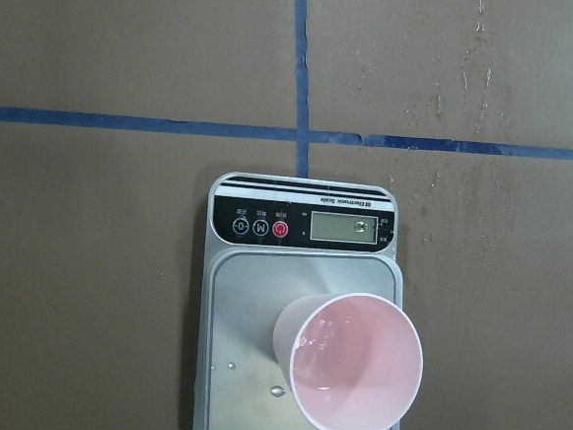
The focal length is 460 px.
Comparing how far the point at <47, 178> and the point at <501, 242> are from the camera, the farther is the point at <501, 242>.
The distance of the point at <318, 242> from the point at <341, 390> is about 4.2 inches.
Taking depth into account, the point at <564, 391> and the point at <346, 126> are 12.6 inches apart.
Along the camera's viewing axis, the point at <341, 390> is 11.7 inches out.
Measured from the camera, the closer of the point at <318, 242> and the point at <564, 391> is the point at <318, 242>.
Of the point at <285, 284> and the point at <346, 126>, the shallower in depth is the point at <285, 284>.
